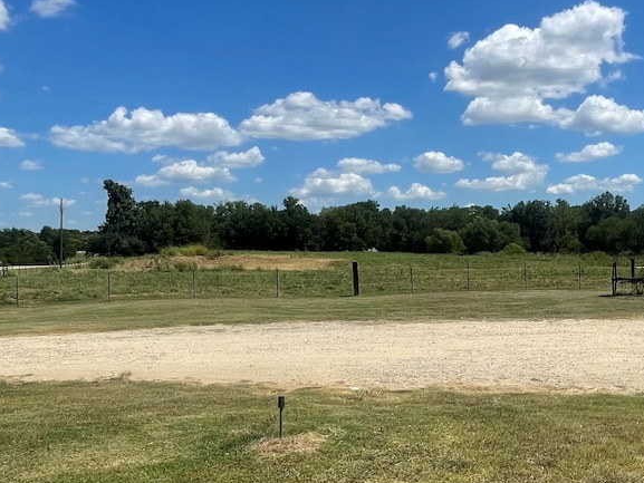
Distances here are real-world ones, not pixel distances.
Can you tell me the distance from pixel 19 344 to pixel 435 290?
19.3 meters

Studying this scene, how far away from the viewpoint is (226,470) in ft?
15.6

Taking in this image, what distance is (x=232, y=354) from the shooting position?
12611mm

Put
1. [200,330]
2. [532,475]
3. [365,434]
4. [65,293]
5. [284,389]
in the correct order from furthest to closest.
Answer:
[65,293] > [200,330] > [284,389] > [365,434] > [532,475]

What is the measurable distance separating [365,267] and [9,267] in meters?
41.5

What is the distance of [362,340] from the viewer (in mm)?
14199

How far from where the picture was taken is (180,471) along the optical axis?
187 inches

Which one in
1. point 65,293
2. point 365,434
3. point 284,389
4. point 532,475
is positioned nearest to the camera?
point 532,475

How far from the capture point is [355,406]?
23.9 ft

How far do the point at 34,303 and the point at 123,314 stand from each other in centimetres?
779

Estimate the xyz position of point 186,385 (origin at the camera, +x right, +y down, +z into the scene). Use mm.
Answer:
(-1911, 2039, 9416)

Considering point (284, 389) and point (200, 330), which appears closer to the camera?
point (284, 389)

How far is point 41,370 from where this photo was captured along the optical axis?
11.0m

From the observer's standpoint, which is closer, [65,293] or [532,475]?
[532,475]

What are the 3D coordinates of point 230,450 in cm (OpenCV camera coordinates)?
(-72, 164, 523)

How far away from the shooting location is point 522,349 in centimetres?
1255

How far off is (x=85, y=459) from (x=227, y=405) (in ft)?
7.73

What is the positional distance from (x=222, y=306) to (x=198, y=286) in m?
11.1

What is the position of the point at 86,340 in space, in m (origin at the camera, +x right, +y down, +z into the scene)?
(-5.34, 2.26, 15.10)

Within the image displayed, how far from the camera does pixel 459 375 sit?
9.94 m

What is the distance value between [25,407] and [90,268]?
2293 inches

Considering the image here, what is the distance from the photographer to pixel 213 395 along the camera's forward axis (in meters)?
8.25
